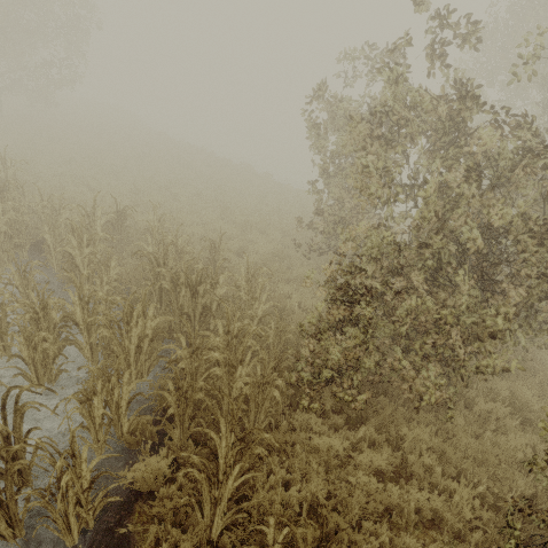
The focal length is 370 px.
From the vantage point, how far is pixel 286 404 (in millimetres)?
5999

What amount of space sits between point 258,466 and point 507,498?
11.8 feet

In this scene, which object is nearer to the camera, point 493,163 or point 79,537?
point 79,537

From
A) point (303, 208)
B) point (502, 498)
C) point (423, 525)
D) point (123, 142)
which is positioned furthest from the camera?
point (123, 142)

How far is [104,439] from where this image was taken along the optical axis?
4.96 metres

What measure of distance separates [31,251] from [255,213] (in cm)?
836

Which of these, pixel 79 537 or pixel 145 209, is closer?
pixel 79 537

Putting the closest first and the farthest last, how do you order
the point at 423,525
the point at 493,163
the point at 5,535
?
the point at 5,535, the point at 423,525, the point at 493,163

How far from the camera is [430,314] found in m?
5.61

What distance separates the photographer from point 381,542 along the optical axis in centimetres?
438

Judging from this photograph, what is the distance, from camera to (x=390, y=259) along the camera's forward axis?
19.8ft

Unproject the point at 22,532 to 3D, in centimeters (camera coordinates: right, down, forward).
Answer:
(-278, 286, 387)

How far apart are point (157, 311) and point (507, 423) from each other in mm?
7183

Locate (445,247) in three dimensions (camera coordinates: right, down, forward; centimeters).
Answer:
(253, -38, 543)

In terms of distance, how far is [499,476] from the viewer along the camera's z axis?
5.14 metres

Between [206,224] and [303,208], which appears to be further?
[303,208]

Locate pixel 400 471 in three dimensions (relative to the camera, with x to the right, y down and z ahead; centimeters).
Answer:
(198, 310, 547)

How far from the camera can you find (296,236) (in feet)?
45.1

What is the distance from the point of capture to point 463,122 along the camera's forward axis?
5664mm
